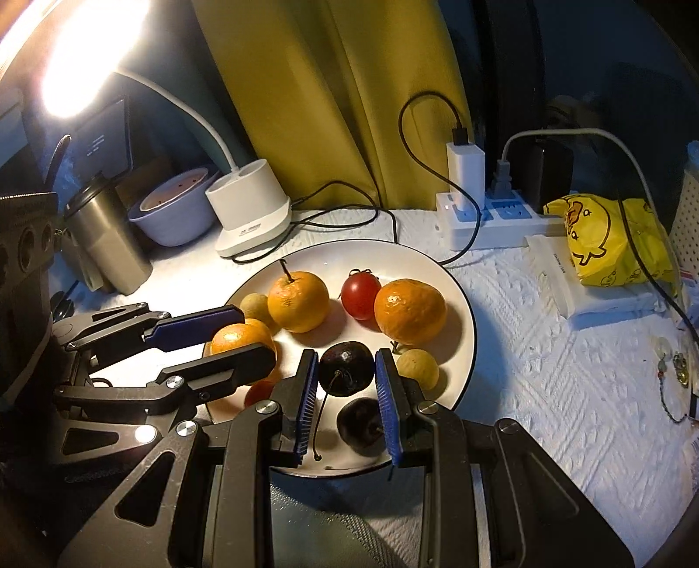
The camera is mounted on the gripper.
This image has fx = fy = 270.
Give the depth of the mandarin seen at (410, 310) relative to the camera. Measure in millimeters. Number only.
141
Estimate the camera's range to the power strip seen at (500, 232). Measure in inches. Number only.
8.1
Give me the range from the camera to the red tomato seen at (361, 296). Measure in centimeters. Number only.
17.2
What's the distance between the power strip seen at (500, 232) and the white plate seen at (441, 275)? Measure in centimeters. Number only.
8.9
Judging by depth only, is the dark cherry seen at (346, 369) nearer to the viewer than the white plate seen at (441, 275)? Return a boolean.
true
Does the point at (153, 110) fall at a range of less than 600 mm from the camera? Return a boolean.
true
